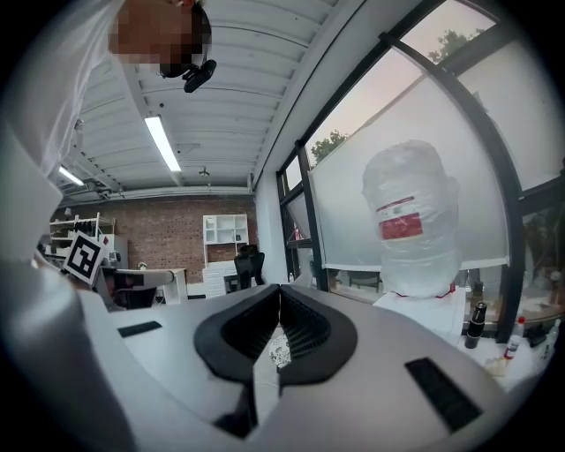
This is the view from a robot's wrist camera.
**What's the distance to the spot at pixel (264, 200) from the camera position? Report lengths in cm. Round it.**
269

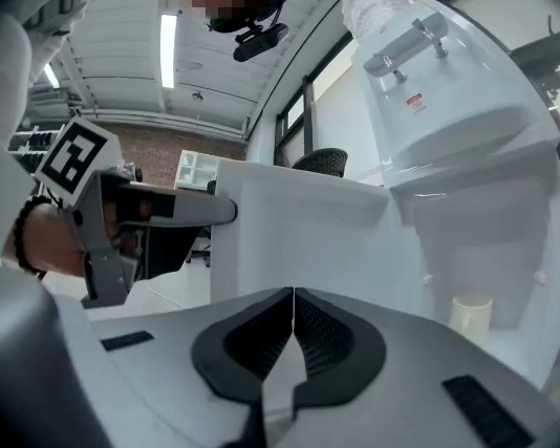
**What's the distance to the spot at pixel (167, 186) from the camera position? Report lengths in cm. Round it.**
269

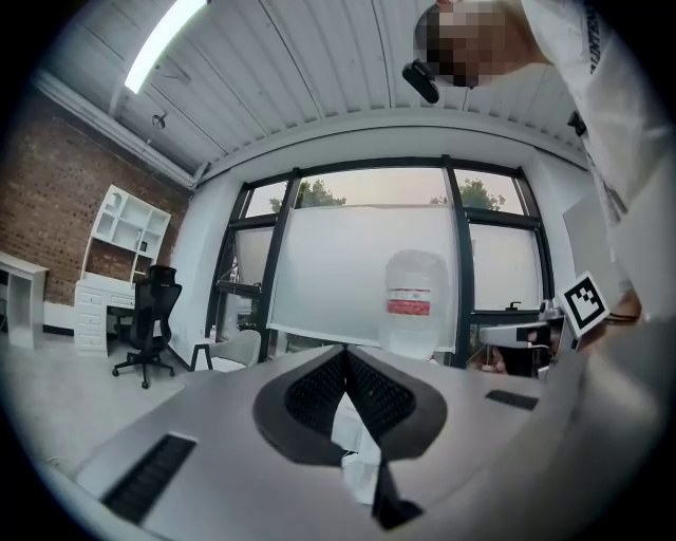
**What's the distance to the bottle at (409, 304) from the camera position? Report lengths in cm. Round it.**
58

